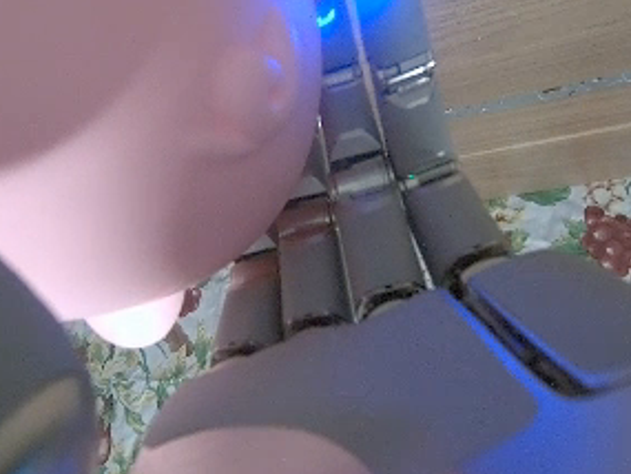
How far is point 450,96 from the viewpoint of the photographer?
1.174 feet

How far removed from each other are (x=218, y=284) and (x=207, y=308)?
0.035m

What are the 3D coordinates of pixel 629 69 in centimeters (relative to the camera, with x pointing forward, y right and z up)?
(34.9, 21.7, 10.7)

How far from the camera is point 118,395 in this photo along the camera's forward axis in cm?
71.6

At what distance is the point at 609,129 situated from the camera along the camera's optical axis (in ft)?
1.468

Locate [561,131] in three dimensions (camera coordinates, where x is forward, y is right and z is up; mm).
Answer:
(443, 215, 86)

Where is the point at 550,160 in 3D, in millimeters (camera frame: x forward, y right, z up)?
(508, 235, 72)

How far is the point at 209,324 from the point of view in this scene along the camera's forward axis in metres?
0.695

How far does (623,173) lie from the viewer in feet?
1.880

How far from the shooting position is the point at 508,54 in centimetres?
31.4

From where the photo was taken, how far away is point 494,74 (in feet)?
1.104

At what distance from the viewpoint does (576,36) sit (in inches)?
11.91

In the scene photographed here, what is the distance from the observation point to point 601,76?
0.354 m
